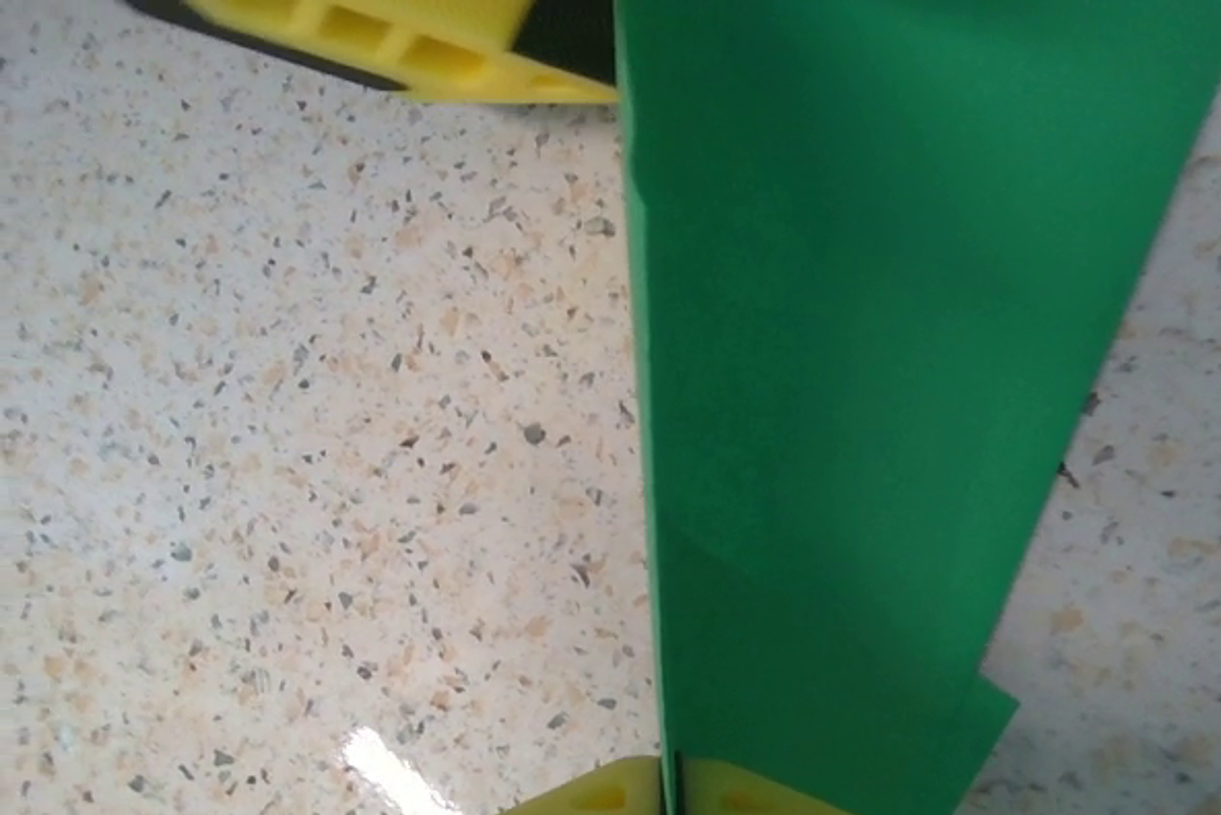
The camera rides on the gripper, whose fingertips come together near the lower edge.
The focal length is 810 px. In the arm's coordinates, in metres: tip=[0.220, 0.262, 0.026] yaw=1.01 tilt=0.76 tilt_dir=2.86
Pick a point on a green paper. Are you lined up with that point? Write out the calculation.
Green paper: pixel (896, 201)
Going straight down, the gripper lands at: (710, 789)
Error right in the image ≈ 0.032 m
Error up in the image ≈ 0.083 m
Image right, in the arm's axes = (cos(yaw), sin(yaw)) = (cos(1.01), sin(1.01)) = (0.532, 0.847)
Image up, in the arm's axes = (-sin(yaw), cos(yaw)) = (-0.847, 0.532)
Move = error right · image right + error up · image up = 0.032 · (0.532, 0.847) + 0.083 · (-0.847, 0.532) = (-0.053, 0.071) m
Goal = tip + move = (0.220, 0.262) + (-0.053, 0.071) = (0.167, 0.333) m
Distance to move = √((-0.053)² + 0.071²) = 0.089 m
Lined up (within 0.02 m)? 0.089 ≥ 0.02, so no
